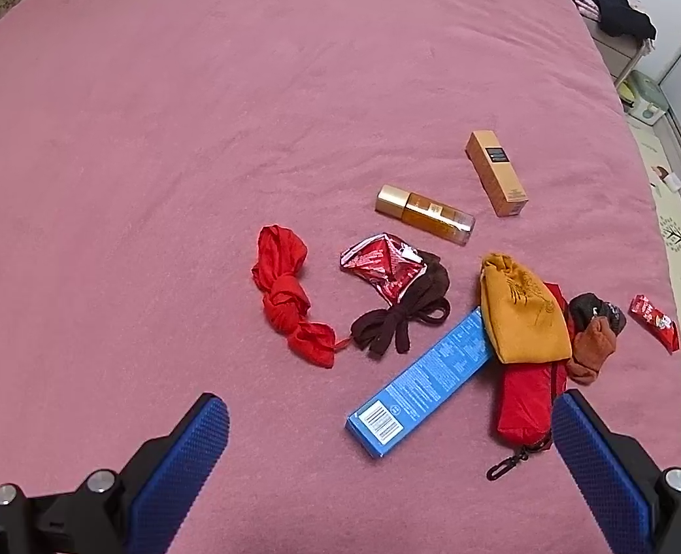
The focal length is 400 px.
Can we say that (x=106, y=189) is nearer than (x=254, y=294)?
No

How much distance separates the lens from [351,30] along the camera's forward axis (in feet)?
2.140

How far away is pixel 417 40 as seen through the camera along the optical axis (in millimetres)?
657

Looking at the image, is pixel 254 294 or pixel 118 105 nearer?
pixel 254 294

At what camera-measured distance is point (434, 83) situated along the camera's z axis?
59.5 cm

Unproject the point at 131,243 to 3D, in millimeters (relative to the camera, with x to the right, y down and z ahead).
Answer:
(-243, -39, 421)

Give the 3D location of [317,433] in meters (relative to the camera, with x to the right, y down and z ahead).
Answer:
(-0.024, 0.143, 0.350)

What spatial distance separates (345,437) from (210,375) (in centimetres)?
14.1

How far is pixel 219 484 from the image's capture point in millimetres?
320

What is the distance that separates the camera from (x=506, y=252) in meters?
0.458

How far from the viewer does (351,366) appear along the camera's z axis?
38.2 cm

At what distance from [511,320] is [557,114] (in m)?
0.484

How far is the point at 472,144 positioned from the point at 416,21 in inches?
15.45

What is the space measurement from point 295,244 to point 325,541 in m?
0.283

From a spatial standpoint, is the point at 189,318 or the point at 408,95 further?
the point at 408,95

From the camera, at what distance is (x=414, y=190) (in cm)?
48.6

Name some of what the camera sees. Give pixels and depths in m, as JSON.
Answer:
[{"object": "crumpled red foil wrapper", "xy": [382, 266], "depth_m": 0.407}, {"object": "red zip pouch", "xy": [526, 397], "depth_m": 0.343}, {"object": "pink bed", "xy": [193, 122], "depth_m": 0.511}, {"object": "red cloth", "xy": [287, 299], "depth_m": 0.369}, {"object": "gold-capped bottle", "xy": [425, 214], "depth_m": 0.447}, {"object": "tan box", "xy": [497, 173], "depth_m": 0.467}]

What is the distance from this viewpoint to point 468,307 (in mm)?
421
